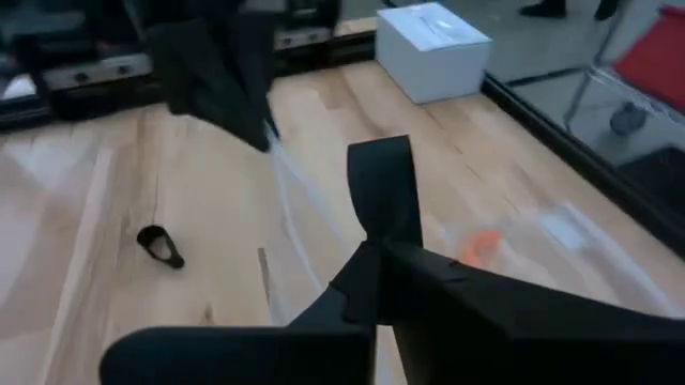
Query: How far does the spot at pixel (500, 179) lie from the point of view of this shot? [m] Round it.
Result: 0.39 m
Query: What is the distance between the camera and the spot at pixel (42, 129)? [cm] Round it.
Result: 50 cm
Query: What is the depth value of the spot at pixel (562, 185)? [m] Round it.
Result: 0.38 m
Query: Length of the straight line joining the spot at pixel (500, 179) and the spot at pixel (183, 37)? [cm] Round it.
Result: 34 cm
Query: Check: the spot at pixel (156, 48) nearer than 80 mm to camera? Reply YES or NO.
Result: NO
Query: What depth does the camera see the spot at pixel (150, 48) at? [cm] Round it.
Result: 18 cm
